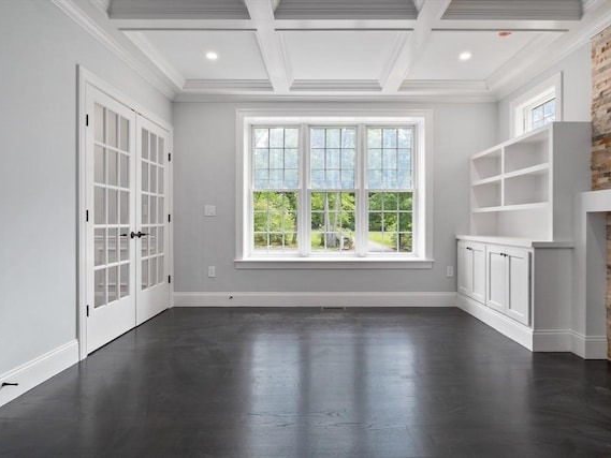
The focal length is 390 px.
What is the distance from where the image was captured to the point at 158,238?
461 cm

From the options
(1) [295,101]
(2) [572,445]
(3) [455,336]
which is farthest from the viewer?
(1) [295,101]

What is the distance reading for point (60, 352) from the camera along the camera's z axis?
2836 millimetres

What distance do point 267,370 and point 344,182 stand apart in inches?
116

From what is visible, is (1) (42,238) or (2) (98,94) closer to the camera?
(1) (42,238)

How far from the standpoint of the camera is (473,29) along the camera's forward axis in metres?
3.13

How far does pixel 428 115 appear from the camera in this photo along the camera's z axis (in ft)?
16.0

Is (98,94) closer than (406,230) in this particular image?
Yes

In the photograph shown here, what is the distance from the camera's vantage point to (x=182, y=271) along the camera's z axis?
16.3 feet

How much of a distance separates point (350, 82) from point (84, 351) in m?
3.77

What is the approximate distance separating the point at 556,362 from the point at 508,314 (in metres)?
0.67

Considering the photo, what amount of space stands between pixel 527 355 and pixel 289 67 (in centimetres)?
347

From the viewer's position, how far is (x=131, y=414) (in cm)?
221

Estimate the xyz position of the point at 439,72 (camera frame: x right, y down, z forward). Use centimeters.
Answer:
(149, -174, 431)

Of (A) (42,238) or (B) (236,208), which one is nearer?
(A) (42,238)

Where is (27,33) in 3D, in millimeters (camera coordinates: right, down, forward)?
(-1727, -1216, 2518)

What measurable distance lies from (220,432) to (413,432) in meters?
0.97

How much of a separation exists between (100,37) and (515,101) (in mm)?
4187

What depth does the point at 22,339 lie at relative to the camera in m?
2.48

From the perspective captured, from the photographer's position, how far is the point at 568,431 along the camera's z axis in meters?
1.94

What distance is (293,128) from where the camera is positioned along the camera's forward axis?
519 centimetres

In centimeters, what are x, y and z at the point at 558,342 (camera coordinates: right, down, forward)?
(209, 94, 317)

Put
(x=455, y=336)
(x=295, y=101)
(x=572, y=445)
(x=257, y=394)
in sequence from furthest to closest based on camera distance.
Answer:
(x=295, y=101) → (x=455, y=336) → (x=257, y=394) → (x=572, y=445)
